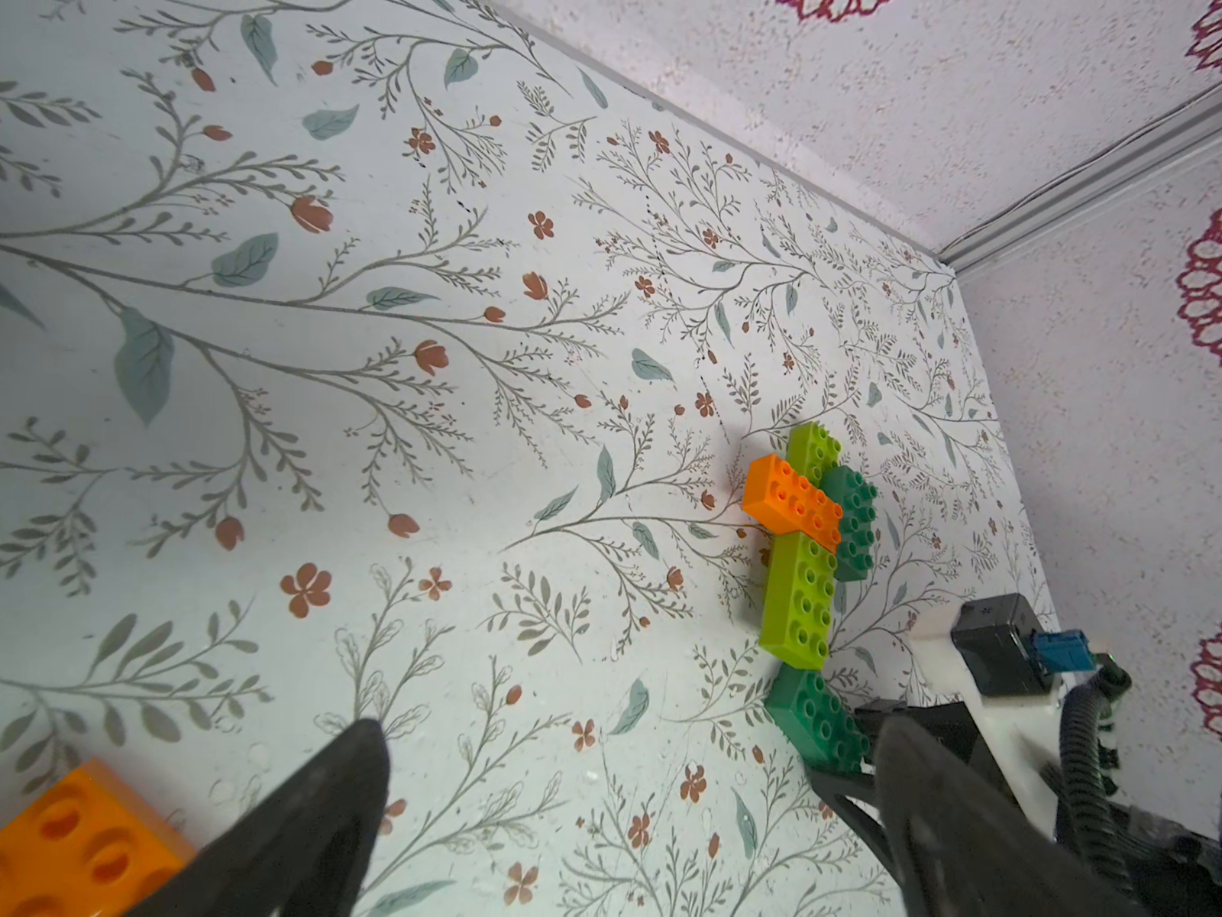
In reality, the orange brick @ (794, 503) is 1.5 inches wide.
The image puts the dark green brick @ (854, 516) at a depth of 13.1 inches.
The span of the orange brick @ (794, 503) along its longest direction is 2.8 inches.
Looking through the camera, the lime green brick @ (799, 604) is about 11.2 inches away.
